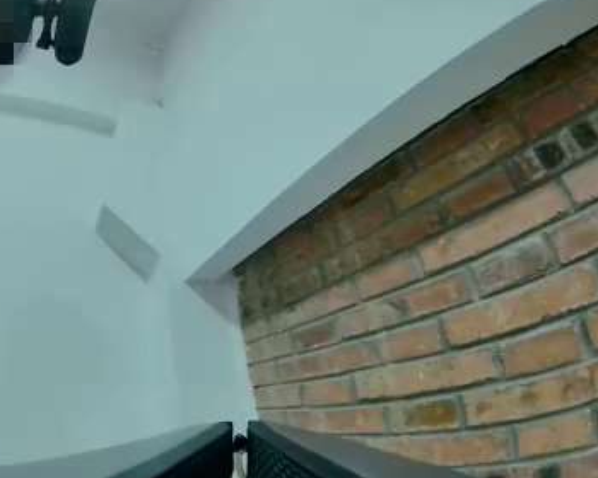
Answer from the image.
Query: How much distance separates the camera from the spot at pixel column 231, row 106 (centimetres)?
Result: 60.7
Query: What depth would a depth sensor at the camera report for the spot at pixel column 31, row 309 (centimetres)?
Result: 39.0
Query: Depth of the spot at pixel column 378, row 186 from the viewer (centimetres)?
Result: 50.0
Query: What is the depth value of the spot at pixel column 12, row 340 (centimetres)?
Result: 32.4
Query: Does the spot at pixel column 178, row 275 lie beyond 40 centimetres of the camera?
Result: yes
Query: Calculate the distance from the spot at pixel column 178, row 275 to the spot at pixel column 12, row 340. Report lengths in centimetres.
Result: 45.2
